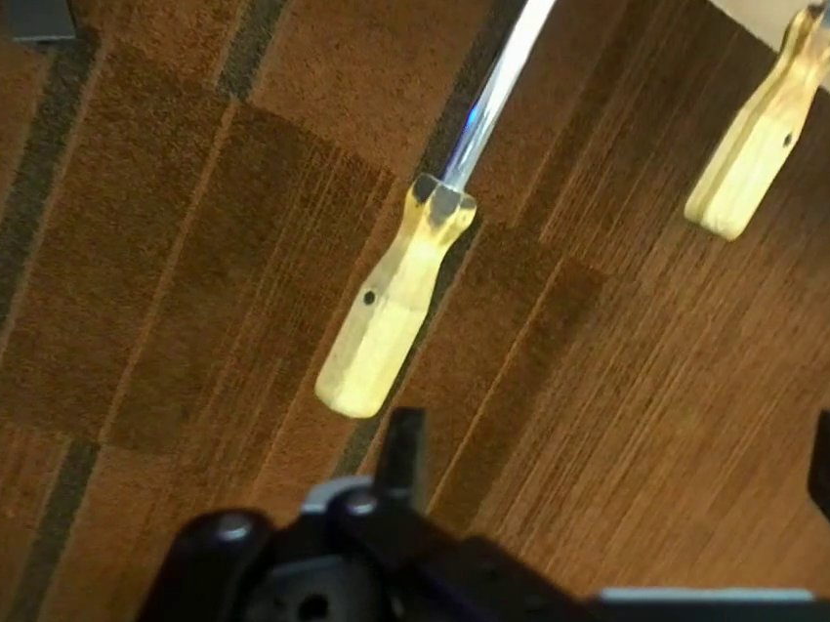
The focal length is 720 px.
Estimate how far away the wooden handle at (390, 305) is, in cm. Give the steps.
Real span ≈ 12.1 cm
Edges: (339, 412), (448, 188)
Apparent span = √((448 − 339)² + (412 − 188)²) = 249 px
Distance = focal length × real span ÷ apparent span = 720 × 12.1 ÷ 249 = 35.0 cm
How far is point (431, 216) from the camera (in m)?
0.328
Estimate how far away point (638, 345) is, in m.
1.450
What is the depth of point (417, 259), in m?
0.334
